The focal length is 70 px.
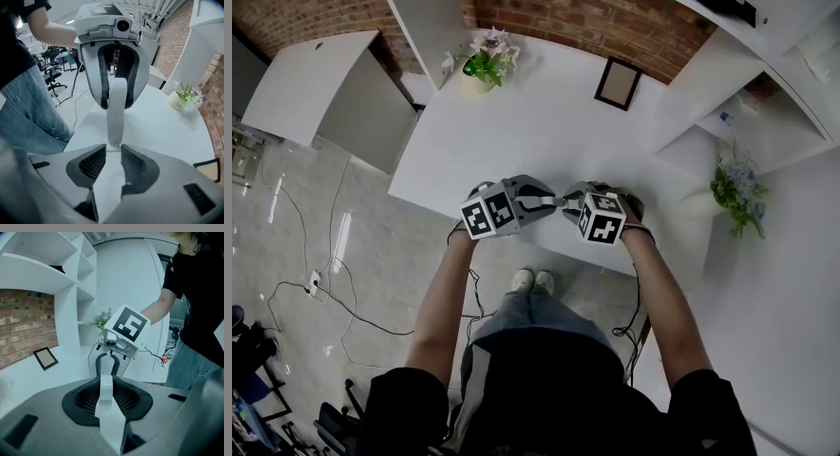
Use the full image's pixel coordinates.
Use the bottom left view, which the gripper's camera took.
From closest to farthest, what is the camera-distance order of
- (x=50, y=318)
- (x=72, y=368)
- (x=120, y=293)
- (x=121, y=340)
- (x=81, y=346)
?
(x=121, y=340) < (x=72, y=368) < (x=50, y=318) < (x=81, y=346) < (x=120, y=293)

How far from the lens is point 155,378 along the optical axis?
3.236 feet

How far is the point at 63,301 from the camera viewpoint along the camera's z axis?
0.323 m

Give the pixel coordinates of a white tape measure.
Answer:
[109,420]

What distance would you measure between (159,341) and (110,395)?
101.4 centimetres

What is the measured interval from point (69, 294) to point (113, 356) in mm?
451

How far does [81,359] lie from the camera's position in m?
0.414

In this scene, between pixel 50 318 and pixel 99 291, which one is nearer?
pixel 50 318

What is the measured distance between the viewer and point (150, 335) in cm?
84.8

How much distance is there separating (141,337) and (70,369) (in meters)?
0.372

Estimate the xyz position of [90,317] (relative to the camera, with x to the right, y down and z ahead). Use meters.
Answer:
(-0.204, -0.258, 0.589)

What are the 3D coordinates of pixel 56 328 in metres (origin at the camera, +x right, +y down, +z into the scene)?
(-0.416, -0.124, 0.393)

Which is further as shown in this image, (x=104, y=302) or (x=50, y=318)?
(x=104, y=302)

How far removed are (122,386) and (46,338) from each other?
0.617 m

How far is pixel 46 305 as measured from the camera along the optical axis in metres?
0.328

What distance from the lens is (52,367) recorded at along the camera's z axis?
29.6 centimetres

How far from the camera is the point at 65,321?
36.1 cm

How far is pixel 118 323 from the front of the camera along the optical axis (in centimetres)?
12.2
